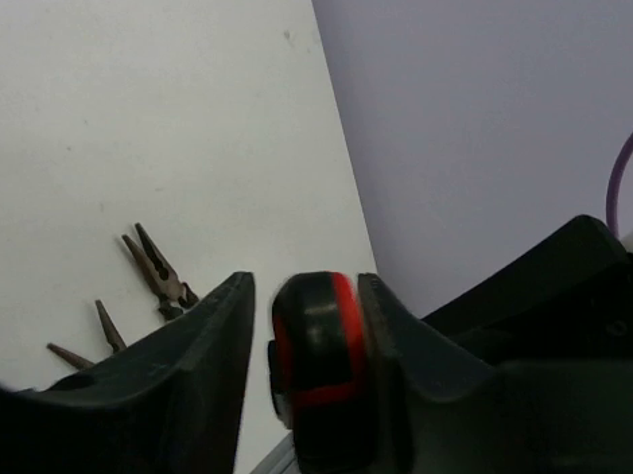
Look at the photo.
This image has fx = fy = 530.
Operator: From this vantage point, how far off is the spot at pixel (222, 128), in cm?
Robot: 54.0 cm
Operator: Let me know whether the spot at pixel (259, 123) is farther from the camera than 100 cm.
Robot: no
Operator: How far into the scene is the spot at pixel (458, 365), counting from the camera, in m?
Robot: 0.081 m
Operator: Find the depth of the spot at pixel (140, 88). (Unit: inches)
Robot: 17.7 in
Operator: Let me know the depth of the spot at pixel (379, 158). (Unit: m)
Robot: 0.818 m
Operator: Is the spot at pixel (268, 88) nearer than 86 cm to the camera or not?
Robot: yes
